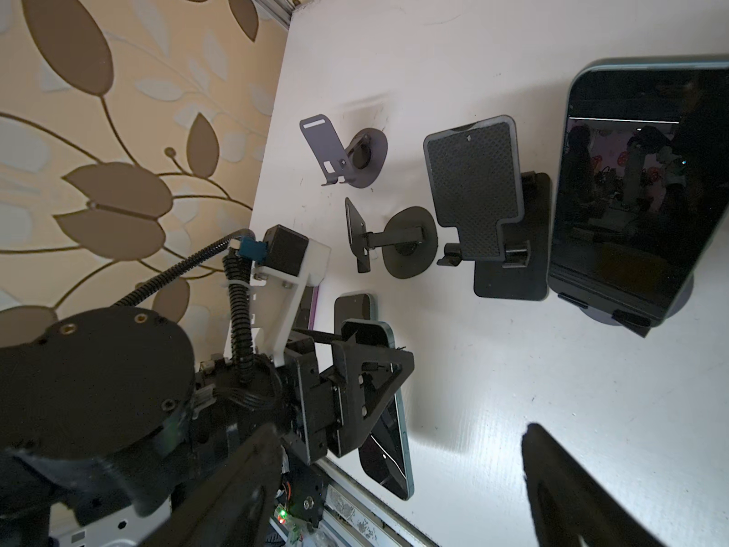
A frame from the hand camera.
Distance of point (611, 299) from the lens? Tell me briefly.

182 mm.

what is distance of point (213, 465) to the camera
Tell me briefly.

199 mm, roughly.

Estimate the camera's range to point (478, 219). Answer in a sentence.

That's 221 mm.

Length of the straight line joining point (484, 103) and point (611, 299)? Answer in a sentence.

They're about 246 mm apart.

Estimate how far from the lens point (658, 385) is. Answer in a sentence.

It's roughly 206 mm from the lens.

